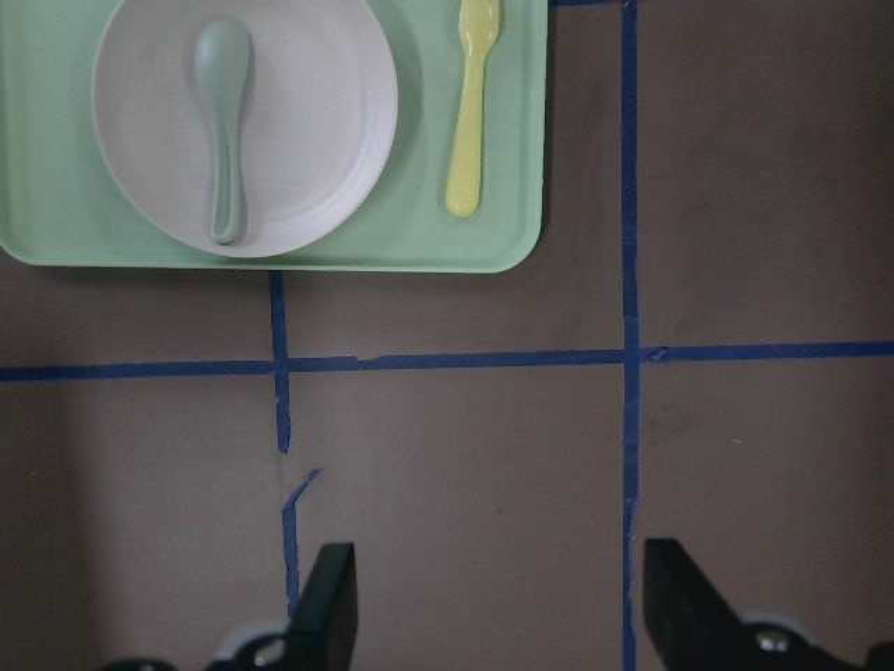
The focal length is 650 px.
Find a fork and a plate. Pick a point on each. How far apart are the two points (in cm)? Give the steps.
Fork: pixel (461, 188), depth ≈ 43.3 cm
Plate: pixel (321, 104), depth ≈ 43.4 cm
Difference across the image ≈ 10.9 cm
Depth difference = 43.4 − 43.3 = 0.1 cm
Straight-line distance = √(difference across the image² + depth difference²) = √(10.9² + 0.1²) = 10.9 cm
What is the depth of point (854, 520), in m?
0.46
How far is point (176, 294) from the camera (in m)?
0.46
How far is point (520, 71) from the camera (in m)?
0.43
